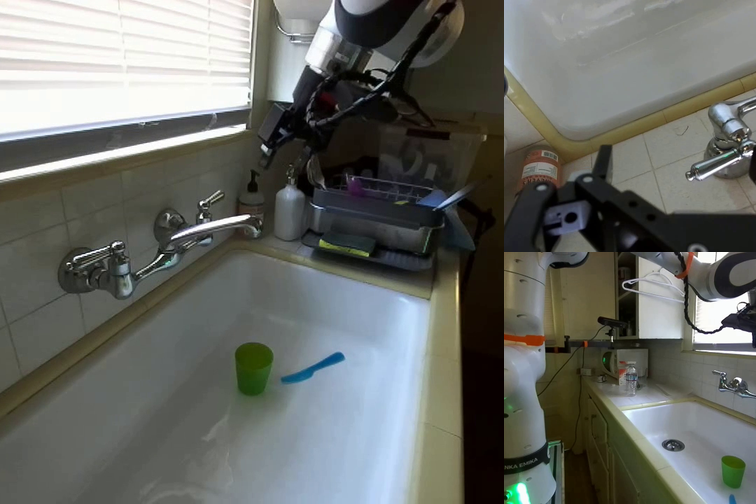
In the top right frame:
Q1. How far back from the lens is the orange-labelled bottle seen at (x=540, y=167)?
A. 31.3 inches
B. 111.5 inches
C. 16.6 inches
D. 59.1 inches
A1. C.

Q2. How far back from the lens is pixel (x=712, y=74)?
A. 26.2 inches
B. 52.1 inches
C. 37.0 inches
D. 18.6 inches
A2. D.

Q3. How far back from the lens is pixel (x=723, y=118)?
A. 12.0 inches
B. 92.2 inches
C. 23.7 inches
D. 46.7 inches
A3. A.

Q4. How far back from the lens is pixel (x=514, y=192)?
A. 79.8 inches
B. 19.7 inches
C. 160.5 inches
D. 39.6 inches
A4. B.

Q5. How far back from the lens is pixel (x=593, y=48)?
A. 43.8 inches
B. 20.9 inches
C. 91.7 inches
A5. B.

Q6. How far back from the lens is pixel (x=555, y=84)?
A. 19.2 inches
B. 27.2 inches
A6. A.

